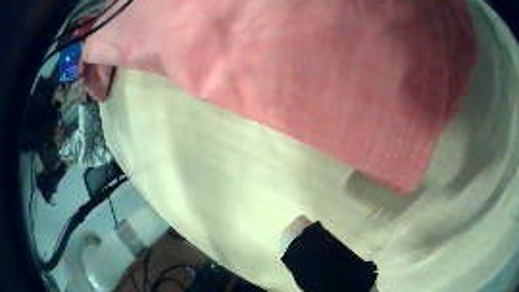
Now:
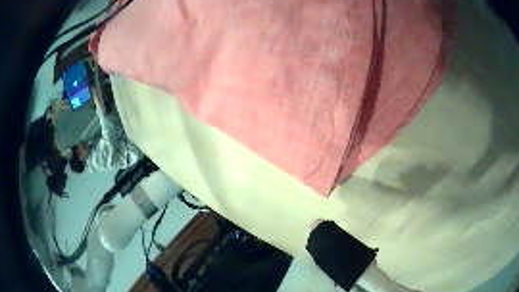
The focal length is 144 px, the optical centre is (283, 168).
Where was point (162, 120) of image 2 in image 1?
[179, 190]
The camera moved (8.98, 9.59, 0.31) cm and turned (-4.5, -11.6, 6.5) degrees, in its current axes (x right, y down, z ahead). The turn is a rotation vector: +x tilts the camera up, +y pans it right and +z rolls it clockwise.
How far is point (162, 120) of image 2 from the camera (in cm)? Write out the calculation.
Match in image 1: (179, 190)
Lens distortion: too large to triangulate
Depth ≈ 16.5 cm
